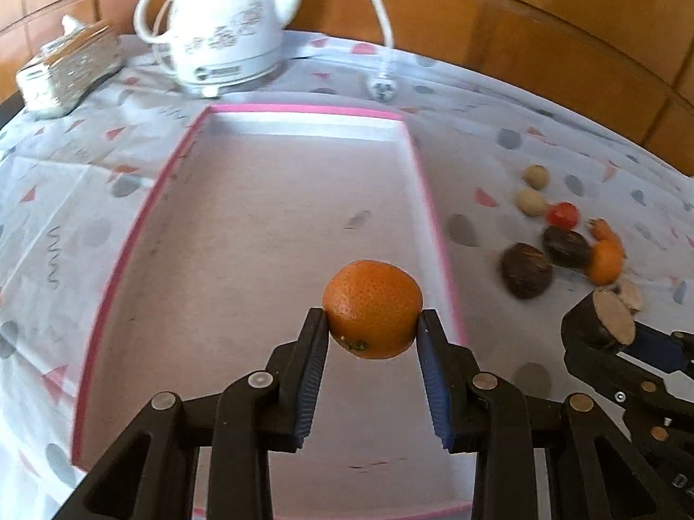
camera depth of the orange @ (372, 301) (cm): 11.7
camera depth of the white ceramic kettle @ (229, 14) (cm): 27.5
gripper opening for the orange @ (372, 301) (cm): 3.7
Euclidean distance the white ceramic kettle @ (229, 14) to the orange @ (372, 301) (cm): 34.1
